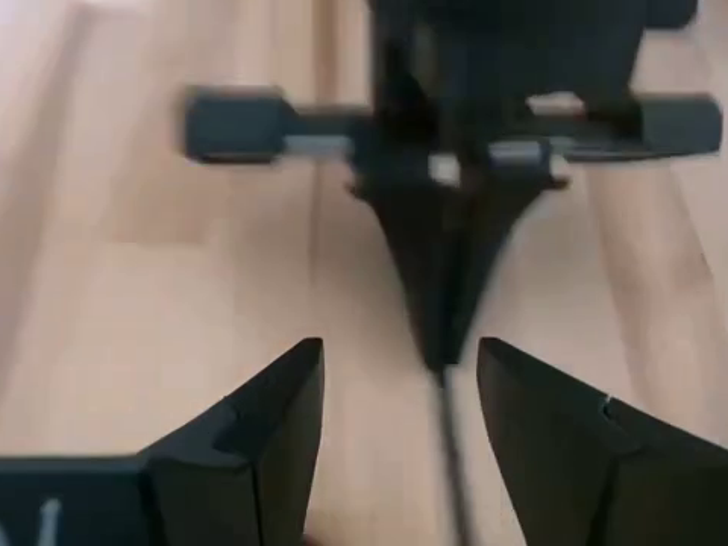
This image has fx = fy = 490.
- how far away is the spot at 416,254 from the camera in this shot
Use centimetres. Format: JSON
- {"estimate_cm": 17.9}
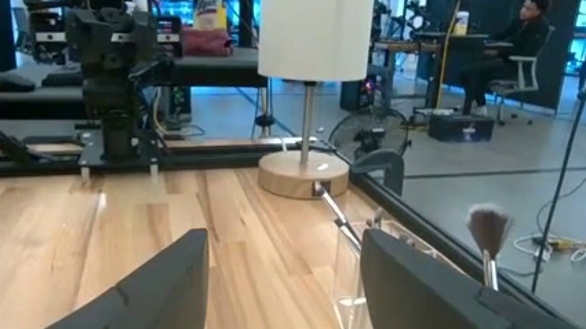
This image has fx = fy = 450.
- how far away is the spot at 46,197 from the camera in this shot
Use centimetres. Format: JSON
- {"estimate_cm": 58.5}
